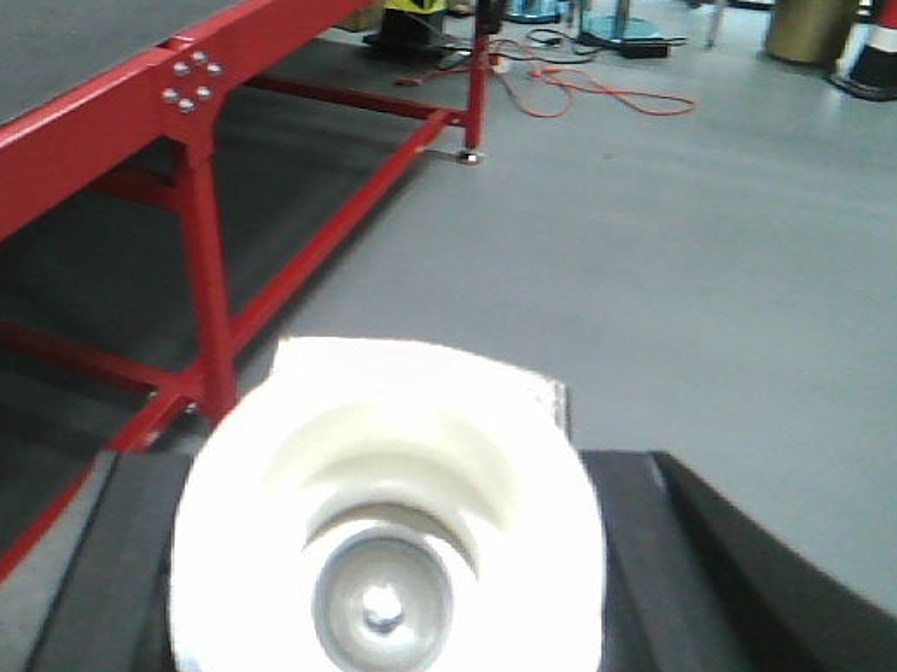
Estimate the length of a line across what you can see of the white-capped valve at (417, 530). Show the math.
Physical span: about 5.0 cm
Opposite edges: (175, 530), (602, 530)
Span in pixels = 602 - 175 = 427 px
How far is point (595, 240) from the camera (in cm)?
223.2
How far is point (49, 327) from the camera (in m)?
1.911
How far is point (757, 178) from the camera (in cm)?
252.6
